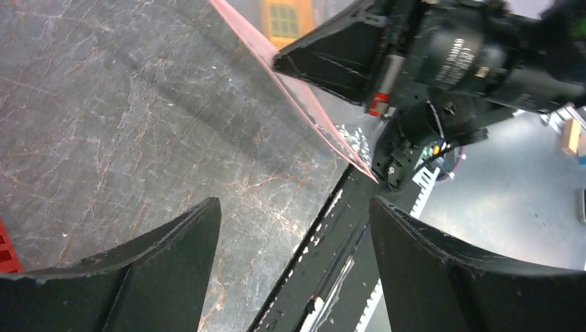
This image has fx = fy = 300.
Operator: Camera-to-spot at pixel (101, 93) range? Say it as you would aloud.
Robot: thirty-two centimetres
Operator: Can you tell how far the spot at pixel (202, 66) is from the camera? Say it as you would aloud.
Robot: thirty-seven centimetres
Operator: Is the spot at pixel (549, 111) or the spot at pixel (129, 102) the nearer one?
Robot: the spot at pixel (549, 111)
